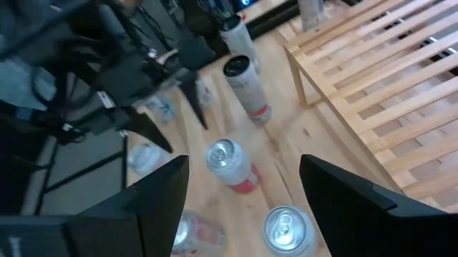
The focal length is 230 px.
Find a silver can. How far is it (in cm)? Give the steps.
Pixel: (234, 33)
Opposite edges: (230, 51), (252, 41)
Apparent span = sqrt((252 - 230)^2 + (51 - 41)^2) = 24 px
Real span ≈ 5.7 cm
Depth = focal length * real span / apparent span = 230 * 5.7 / 24 = 54.6 cm
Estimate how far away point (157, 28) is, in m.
1.727
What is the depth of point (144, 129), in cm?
30.5
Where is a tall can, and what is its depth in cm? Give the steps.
Pixel: (230, 164)
Opposite edges: (220, 179), (245, 154)
Apparent span = sqrt((245 - 220)^2 + (179 - 154)^2) = 35 px
Real span ≈ 5.8 cm
Depth = focal length * real span / apparent span = 230 * 5.8 / 35 = 38.1 cm
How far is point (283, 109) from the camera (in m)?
0.524
